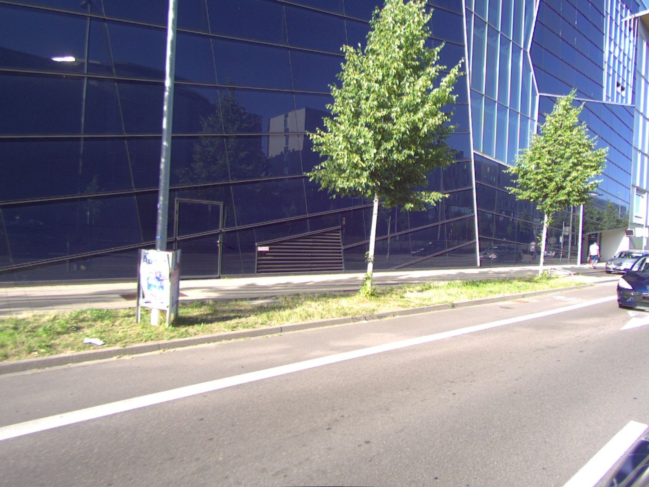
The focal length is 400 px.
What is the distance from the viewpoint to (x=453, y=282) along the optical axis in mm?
13236

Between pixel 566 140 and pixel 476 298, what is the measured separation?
9132 mm

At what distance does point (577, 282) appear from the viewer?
52.0ft

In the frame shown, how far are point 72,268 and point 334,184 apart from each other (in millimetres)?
6486

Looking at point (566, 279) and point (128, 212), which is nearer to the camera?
point (128, 212)

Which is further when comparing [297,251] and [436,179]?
[436,179]

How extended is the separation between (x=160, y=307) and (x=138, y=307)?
38 centimetres

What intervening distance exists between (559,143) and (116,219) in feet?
53.3

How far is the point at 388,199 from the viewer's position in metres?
11.2

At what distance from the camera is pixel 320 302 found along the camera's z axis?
29.0ft

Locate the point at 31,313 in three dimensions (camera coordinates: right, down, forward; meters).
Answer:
(-4.74, 1.10, 6.62)

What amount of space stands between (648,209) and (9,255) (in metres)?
52.9

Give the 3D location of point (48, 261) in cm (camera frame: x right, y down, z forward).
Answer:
(-630, 39, 931)

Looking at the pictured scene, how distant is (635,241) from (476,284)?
36.1m

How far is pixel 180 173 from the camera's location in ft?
36.4

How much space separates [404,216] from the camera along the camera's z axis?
1710 centimetres

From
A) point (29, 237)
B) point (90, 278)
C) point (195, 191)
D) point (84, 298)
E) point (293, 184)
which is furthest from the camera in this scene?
point (293, 184)

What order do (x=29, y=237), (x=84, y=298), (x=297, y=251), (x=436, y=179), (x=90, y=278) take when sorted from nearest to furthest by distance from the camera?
(x=84, y=298) < (x=29, y=237) < (x=90, y=278) < (x=297, y=251) < (x=436, y=179)

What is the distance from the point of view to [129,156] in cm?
1029

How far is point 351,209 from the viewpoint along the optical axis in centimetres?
1515

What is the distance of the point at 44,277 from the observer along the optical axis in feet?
30.4

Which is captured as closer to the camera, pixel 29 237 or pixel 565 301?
pixel 29 237

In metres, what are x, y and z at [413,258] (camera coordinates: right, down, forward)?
(3.91, 0.63, 17.59)
